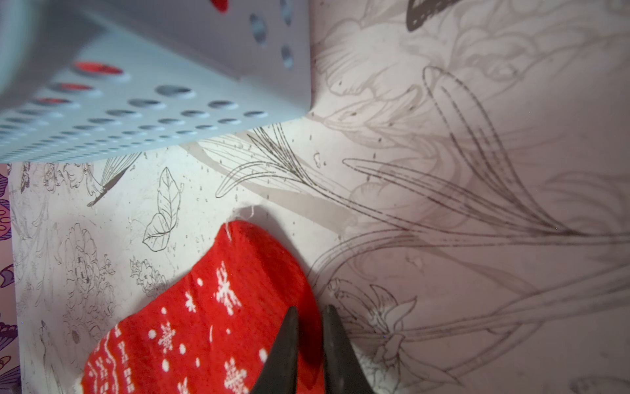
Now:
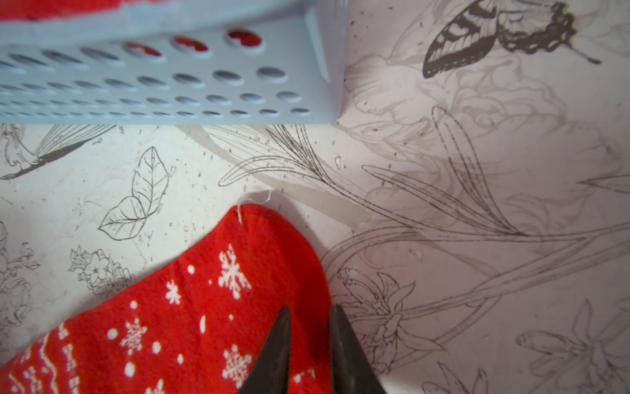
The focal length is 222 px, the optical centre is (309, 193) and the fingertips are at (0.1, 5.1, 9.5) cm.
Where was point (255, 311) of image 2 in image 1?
[246, 327]
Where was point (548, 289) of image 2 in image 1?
[626, 317]
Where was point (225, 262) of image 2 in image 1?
[219, 278]
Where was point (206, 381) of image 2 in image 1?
[214, 387]
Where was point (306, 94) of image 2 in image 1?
[240, 99]
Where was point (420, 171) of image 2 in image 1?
[413, 157]
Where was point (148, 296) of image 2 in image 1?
[173, 304]
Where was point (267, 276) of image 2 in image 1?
[253, 295]
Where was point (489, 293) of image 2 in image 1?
[522, 316]
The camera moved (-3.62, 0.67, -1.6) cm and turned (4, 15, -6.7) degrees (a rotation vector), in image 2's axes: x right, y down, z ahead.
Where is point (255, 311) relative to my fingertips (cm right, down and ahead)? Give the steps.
In image 1: (246, 327)
Lens distortion: small
Corrected for the turn = (246, 327) rotated by (-4, -15, 6.7) degrees = (151, 356)
Shift in x = 151 − 255 = -104 px
Pixels from centre = 151 − 309 = -158 px
Depth = (focal length × move right − pixels from centre × move ahead) ÷ shift = (222 × (-3.62) − (-158) × (-1.6)) ÷ (-104) = (-803.64 − 252.8) ÷ (-104) = -1056.44 ÷ (-104) = 10.2 cm
Right of the camera ≈ -2.5 cm
Down from the camera ≈ 5.0 cm
Offset = (right, down, depth) − fingertips = (-2.5, 5.0, 10.2) − (0.1, 5.1, 9.5) = (-2.6, -0.1, 0.7) cm
Between the fingers? maybe
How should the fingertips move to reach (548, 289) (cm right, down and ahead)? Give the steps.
In image 1: (626, 317)
Lens distortion: small
Corrected for the turn = (626, 317) rotated by (-4, -15, 6.7) degrees = (491, 329)
Shift in x = 491 − 548 = -57 px
Pixels from centre = 491 − 309 = 182 px
Depth = (focal length × move right − pixels from centre × move ahead) ÷ shift = (222 × (-3.62) − 182 × (-1.6)) ÷ (-57) = (-803.64 − (-291.2)) ÷ (-57) = -512.44 ÷ (-57) = 9.0 cm
Right of the camera ≈ 9.7 cm
Down from the camera ≈ 3.7 cm
Offset = (right, down, depth) − fingertips = (9.7, 3.7, 9.0) − (0.1, 5.1, 9.5) = (9.6, -1.4, -0.5) cm
Between the fingers? no
